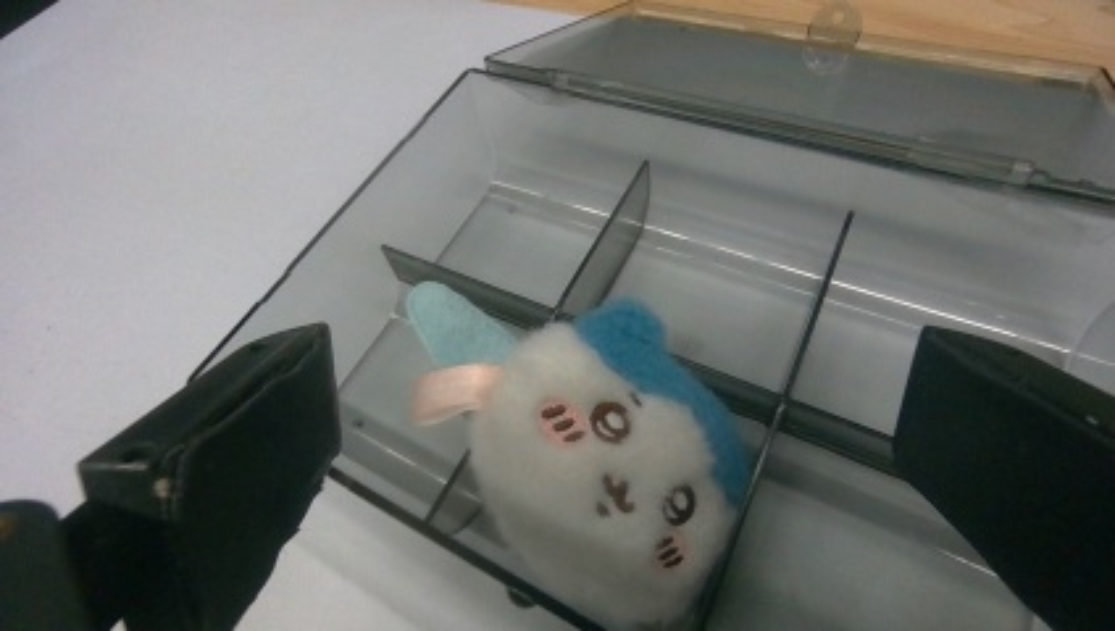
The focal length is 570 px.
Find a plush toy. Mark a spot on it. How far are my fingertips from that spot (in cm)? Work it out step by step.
Where the fingertips would meet: at (601, 348), depth ≈ 11.2 cm
Plush toy: at (614, 466), depth ≈ 10.9 cm
Forward = object depth - fingertip depth = 10.9 - 11.2 = -0.3 cm
Right of the fingertips ≈ 0.2 cm
Down from the fingertips ≈ 2.2 cm
Distance = sqrt(forward^2 + right^2 + down^2) = sqrt((-0.3)^2 + 0.2^2 + 2.2^2) = 2.2 cm
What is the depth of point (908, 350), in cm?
15.4
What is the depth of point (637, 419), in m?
0.113
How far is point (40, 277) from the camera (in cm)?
22.5
